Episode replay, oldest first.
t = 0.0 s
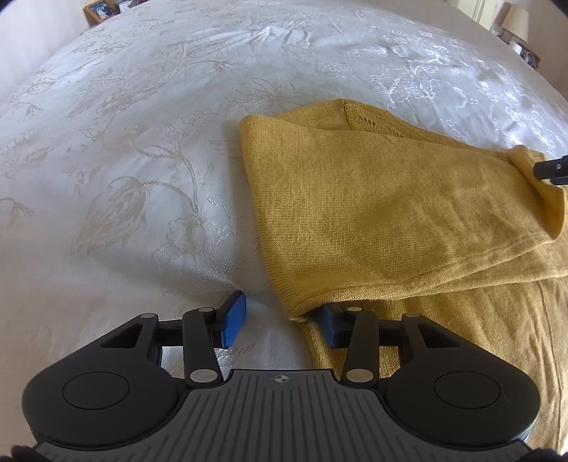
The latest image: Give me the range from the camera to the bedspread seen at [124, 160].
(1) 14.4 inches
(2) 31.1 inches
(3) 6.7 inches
(3) 6.7 inches
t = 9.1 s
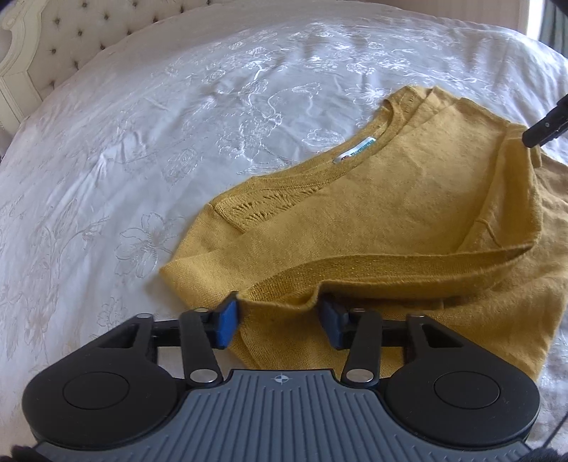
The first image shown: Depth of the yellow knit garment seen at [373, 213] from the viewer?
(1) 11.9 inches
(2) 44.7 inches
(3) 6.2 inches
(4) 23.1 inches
(3) 6.2 inches
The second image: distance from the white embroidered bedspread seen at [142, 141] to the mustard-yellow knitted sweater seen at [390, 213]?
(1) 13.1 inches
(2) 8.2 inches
(1) 13.1 inches
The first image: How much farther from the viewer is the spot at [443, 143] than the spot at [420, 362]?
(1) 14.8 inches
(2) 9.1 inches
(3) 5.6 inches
(3) 5.6 inches
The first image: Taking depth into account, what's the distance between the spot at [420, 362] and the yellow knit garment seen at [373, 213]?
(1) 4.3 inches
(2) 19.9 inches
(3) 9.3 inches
(1) 4.3 inches
